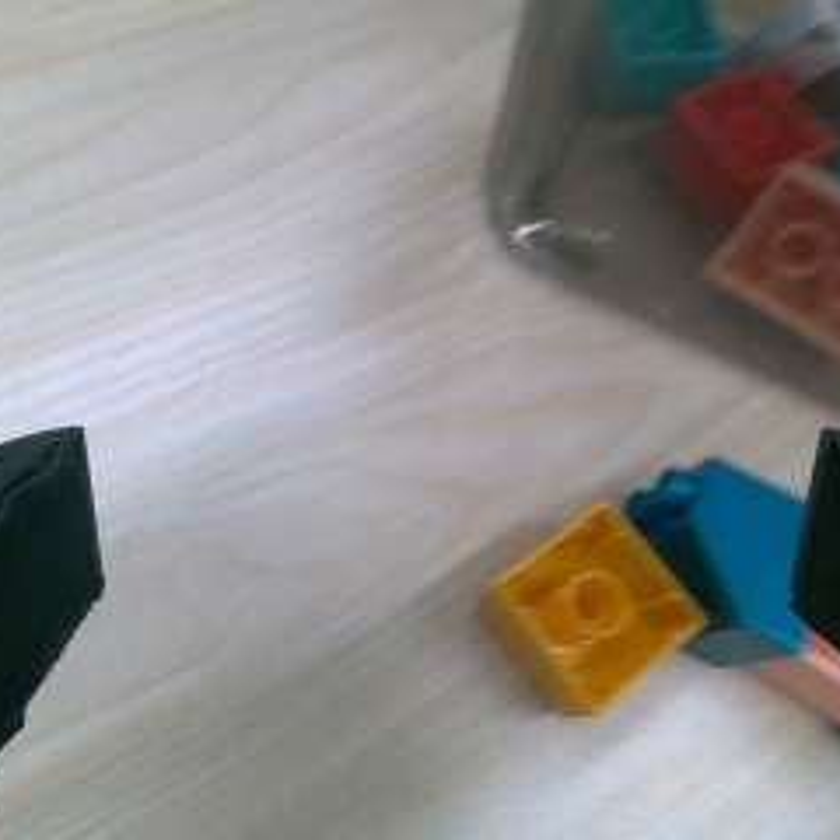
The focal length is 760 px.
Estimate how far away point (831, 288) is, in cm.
19.3
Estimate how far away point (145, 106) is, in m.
0.219
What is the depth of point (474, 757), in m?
0.160
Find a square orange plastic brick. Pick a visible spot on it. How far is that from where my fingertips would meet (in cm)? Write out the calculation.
Where the fingertips would meet: pixel (445, 470), depth ≈ 11.4 cm
Square orange plastic brick: pixel (589, 610), depth ≈ 15.8 cm
Ahead = object depth − fingertip depth = 15.8 − 11.4 = 4.4 cm
Right of the fingertips ≈ 3.4 cm
Down from the fingertips ≈ 3.2 cm
Straight-line distance = √(ahead² + right² + down²) = √(4.4² + 3.4² + 3.2²) = 6.4 cm
